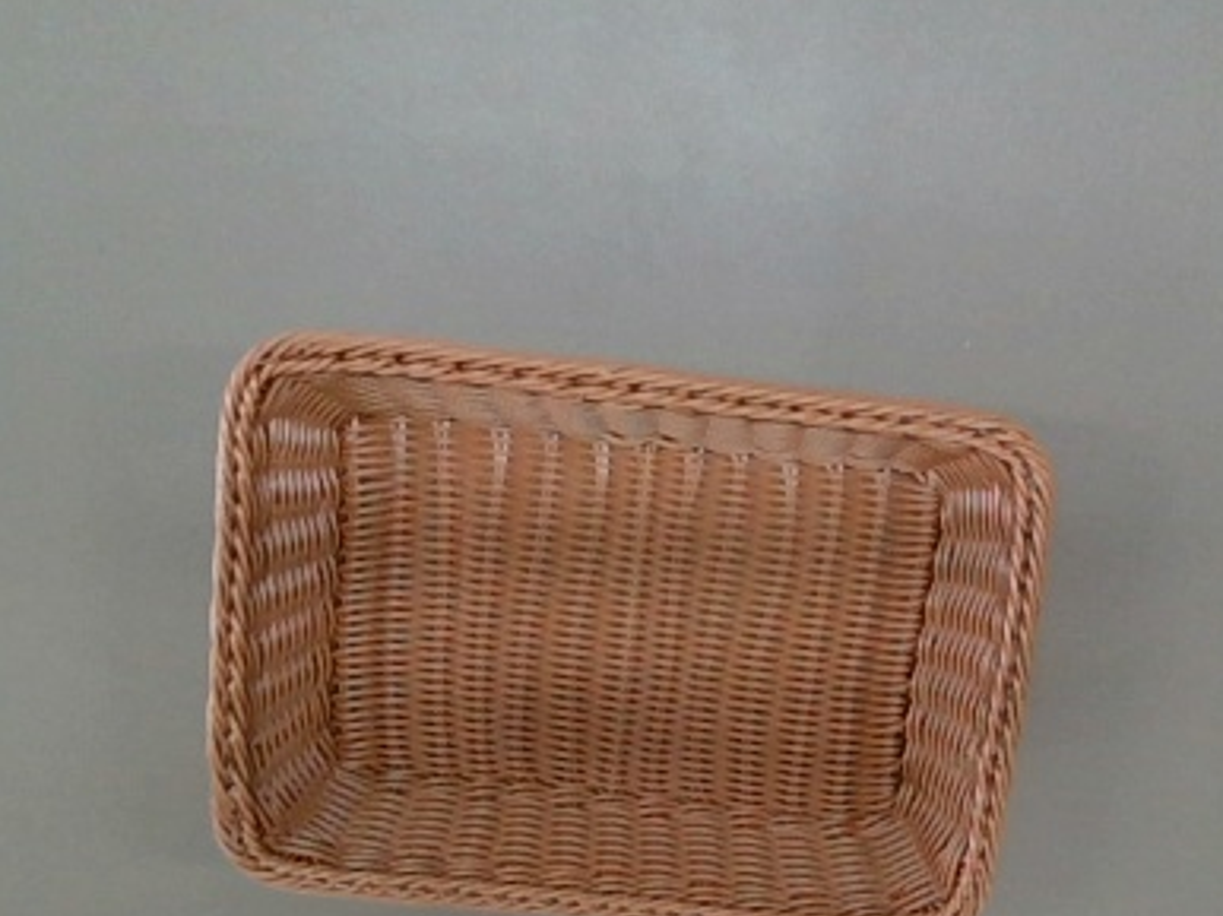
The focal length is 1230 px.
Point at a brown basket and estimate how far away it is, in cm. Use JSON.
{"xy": [600, 641], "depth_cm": 57.5}
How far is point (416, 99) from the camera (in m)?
0.529
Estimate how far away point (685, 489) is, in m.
0.561
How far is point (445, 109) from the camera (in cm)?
53.0
